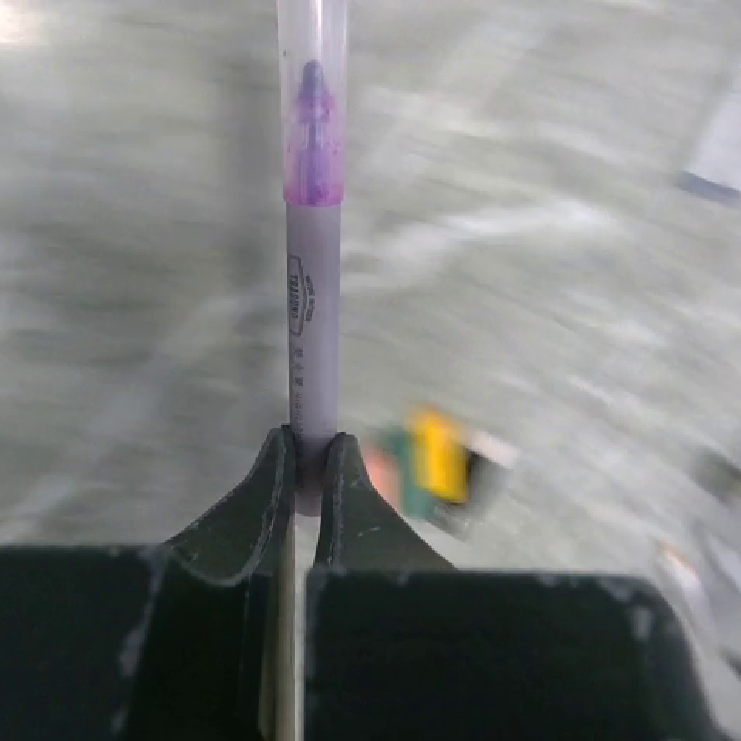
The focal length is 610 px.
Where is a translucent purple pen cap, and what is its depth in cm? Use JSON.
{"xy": [311, 23], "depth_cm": 10.2}
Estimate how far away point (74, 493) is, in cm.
16.0
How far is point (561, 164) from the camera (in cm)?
20.1
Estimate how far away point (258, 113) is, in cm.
14.8
